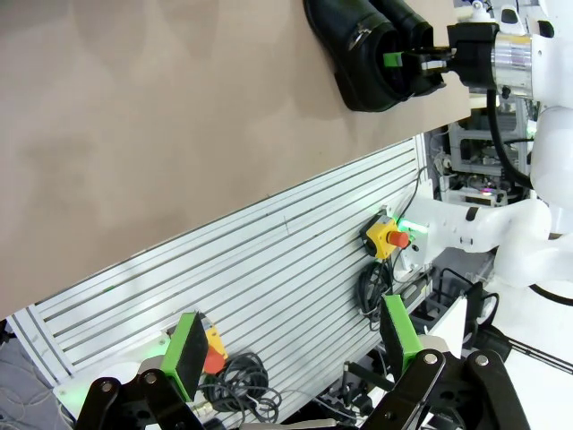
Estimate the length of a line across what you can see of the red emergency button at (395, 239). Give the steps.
Real size ≈ 5.3 cm
Edge pixels: (386, 238), (409, 241)
Apparent size = √((409 − 386)² + (241 − 238)²) = 23 px
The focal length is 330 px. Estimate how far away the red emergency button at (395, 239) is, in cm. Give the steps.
Distance = focal length × real size ÷ apparent size = 330 × 5.3 ÷ 23 = 76.0 cm
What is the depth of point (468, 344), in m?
2.306
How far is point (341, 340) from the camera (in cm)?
81.4
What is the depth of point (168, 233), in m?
0.358
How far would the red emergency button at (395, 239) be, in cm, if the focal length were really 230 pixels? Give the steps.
Distance = focal length × real size ÷ apparent size = 230 × 5.3 ÷ 23 = 53.0 cm
